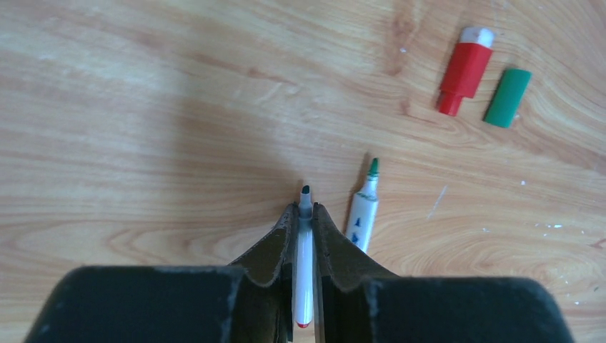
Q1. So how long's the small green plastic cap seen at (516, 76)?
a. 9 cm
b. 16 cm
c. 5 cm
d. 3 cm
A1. d. 3 cm

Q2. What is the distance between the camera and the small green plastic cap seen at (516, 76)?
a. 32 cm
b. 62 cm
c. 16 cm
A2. c. 16 cm

